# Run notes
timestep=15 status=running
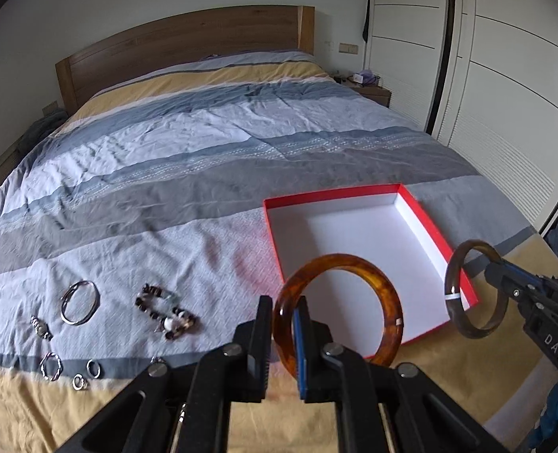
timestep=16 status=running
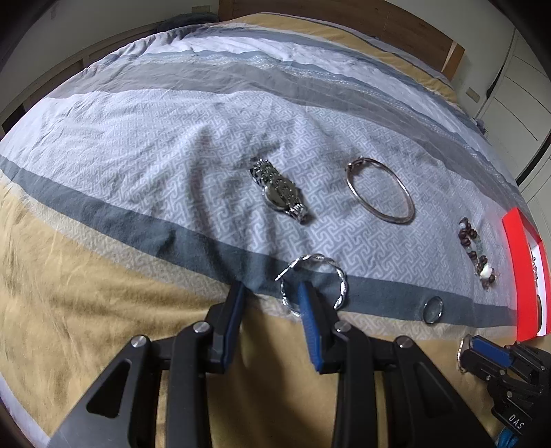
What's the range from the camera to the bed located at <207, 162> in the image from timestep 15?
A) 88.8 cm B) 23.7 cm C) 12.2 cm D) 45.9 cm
D) 45.9 cm
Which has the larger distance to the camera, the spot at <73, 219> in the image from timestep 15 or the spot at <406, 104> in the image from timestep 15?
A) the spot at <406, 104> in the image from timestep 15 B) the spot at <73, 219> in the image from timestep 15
A) the spot at <406, 104> in the image from timestep 15
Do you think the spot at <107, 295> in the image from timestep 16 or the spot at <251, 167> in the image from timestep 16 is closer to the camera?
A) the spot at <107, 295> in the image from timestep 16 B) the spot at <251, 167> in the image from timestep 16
A) the spot at <107, 295> in the image from timestep 16
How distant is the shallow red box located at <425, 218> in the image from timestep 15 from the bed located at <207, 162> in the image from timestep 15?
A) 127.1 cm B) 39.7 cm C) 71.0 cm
B) 39.7 cm
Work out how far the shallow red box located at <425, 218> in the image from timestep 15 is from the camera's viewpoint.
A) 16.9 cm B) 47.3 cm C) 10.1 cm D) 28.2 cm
D) 28.2 cm
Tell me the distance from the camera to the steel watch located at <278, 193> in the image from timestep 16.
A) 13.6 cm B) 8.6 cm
A) 13.6 cm
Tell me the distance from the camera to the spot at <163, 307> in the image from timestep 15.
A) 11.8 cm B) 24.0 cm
B) 24.0 cm
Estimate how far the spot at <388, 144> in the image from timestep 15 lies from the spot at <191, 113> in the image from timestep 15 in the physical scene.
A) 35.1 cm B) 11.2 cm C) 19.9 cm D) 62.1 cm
D) 62.1 cm
